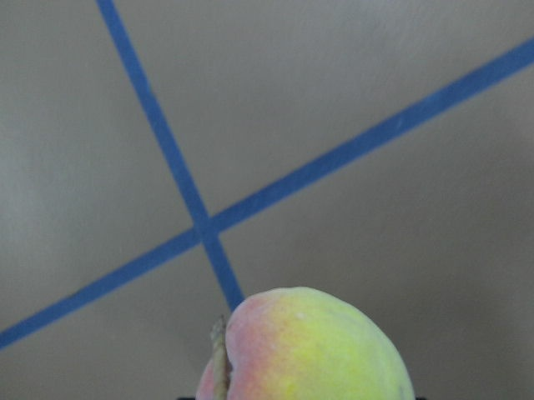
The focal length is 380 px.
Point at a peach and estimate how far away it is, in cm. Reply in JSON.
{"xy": [301, 345], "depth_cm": 12.6}
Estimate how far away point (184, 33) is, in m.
0.213
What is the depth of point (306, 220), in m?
0.190
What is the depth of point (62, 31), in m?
0.238
